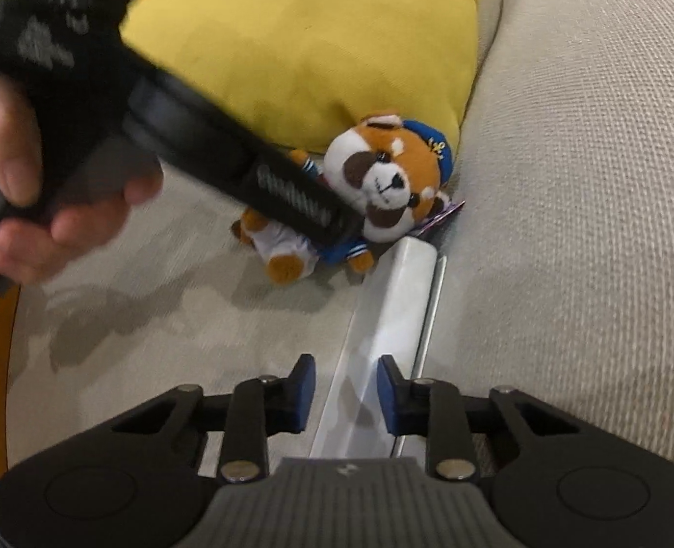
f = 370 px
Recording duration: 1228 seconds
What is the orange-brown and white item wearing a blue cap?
It is a plush toy animal that looks like a red panda.
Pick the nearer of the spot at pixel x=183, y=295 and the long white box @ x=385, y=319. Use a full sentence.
Between the long white box @ x=385, y=319 and the spot at pixel x=183, y=295, the nearer to the camera turns out to be the long white box @ x=385, y=319.
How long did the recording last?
The recording lasted 1228 seconds.
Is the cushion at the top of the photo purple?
No, it's yellow
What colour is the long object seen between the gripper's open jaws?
White
